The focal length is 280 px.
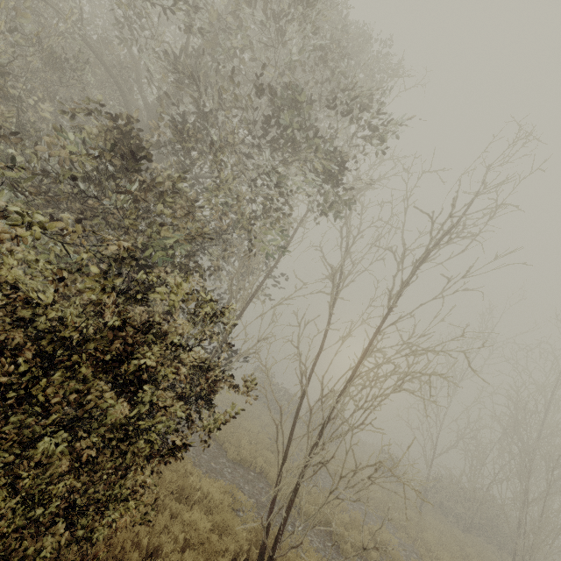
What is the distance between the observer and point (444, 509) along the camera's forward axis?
65.6 feet

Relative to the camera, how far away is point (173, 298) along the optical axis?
235cm

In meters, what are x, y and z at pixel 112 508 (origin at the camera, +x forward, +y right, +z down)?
(3.65, -2.18, 2.97)

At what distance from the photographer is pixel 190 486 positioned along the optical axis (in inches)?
299

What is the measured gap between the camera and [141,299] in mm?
2639

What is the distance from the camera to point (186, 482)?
270 inches

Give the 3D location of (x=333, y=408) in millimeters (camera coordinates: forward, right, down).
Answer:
(6262, 1184, 2867)

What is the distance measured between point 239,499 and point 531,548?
50.4 feet

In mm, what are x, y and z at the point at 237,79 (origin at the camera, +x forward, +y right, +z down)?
(11219, -1700, -8046)

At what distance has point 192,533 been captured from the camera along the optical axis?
210 inches

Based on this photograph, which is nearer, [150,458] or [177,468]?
[150,458]

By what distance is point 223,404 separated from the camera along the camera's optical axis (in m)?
21.0

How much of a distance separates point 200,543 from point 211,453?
18.8 feet

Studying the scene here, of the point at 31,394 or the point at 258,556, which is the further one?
the point at 258,556

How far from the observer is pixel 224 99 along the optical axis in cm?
650

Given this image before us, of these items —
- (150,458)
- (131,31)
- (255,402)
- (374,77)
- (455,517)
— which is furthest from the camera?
(255,402)

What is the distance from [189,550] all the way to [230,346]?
189 inches

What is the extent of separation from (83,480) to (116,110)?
11518 millimetres

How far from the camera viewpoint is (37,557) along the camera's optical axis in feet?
9.89

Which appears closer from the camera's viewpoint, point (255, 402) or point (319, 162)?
point (319, 162)

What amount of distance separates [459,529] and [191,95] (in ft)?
86.4

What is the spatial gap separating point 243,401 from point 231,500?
645 inches

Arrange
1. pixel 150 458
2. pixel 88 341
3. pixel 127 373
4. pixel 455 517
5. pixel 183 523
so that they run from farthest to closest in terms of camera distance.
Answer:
pixel 455 517
pixel 183 523
pixel 150 458
pixel 127 373
pixel 88 341
